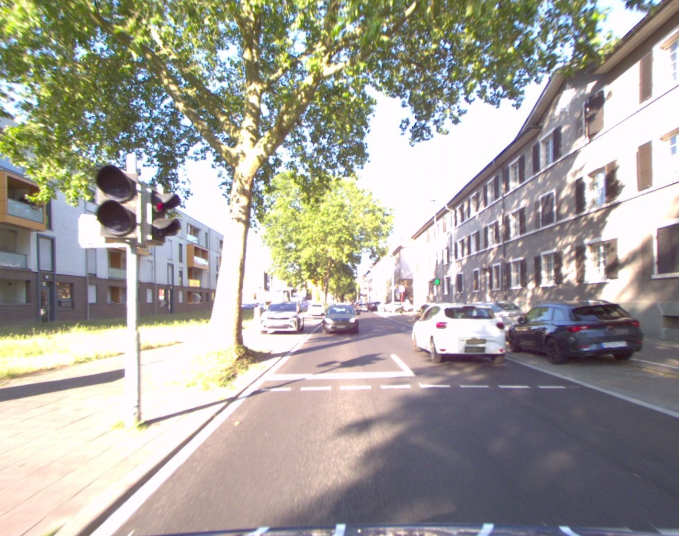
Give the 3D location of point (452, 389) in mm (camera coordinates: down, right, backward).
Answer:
(2288, 2140, -7969)

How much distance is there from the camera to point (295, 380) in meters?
9.21

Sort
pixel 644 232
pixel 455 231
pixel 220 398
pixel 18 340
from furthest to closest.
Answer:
pixel 455 231 > pixel 18 340 > pixel 644 232 > pixel 220 398

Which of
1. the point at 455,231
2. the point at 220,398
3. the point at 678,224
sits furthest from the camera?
the point at 455,231

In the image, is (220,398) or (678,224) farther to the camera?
(678,224)

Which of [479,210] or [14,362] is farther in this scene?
[479,210]

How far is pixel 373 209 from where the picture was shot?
174 feet

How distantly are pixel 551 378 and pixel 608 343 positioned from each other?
1352 millimetres

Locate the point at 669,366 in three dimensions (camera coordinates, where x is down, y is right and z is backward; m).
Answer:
(2.21, 7.38, -9.51)

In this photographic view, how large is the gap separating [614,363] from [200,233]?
5903cm

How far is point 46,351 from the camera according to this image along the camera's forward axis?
1326 centimetres

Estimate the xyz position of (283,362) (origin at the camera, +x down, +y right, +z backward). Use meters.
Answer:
(2.69, -1.56, -12.20)

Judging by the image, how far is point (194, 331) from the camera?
2017 centimetres

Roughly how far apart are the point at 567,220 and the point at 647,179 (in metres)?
5.08

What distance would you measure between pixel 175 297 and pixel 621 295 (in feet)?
152

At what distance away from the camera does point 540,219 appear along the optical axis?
71.2 feet

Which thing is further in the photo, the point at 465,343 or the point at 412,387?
the point at 465,343

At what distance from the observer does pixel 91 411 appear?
625 cm

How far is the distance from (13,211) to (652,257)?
31.1 m

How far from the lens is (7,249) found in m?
28.0

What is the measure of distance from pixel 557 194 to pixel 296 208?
1472 inches

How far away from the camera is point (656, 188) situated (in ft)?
44.9

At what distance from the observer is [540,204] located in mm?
21850
